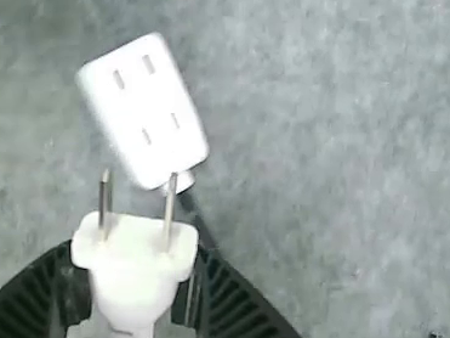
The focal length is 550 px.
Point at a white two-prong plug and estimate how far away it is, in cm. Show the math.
Pixel: (138, 257)
Edge pixels: (71, 239), (177, 289)
Apparent size = sqrt((177 - 71)**2 + (289 - 239)**2) = 117 px
True size ~ 2.5 cm
Depth = focal length * true size / apparent size = 550 * 2.5 / 117 = 11.8 cm
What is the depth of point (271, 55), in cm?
22.5
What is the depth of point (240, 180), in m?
0.23
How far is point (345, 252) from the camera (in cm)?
24.3
